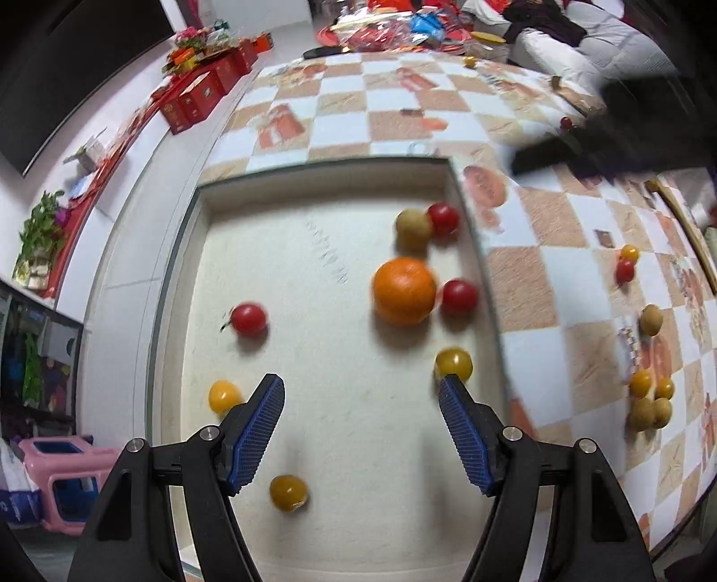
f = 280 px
depth to the surface at [521, 439] (centimetres): 6.7
the tray near [323, 183] depth (centimetres): 20.3
the surface at [218, 353] depth (centimetres): 17.0
depth diff the surface at [547, 207] - the surface at [592, 359] (centimetres): 4.8
the surface at [246, 433] depth (centimetres): 7.5
